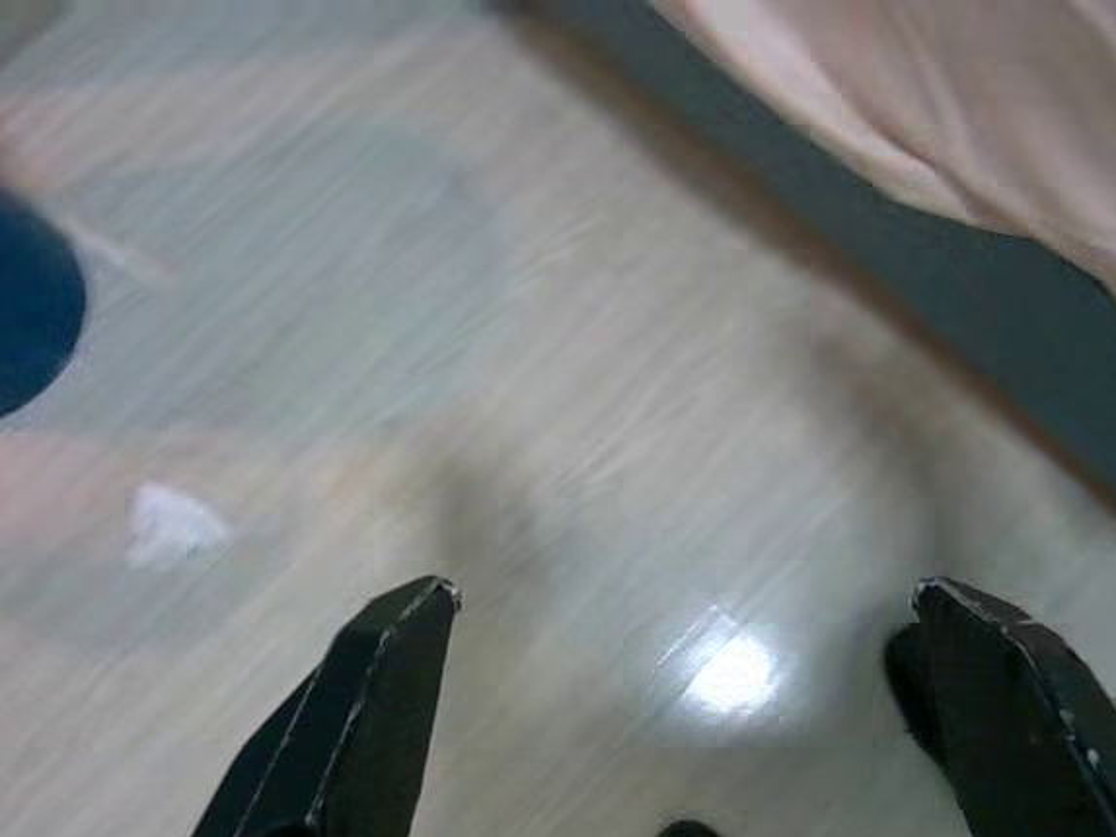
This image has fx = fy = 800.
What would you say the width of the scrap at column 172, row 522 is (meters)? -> 0.07
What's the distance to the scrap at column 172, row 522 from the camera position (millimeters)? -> 707
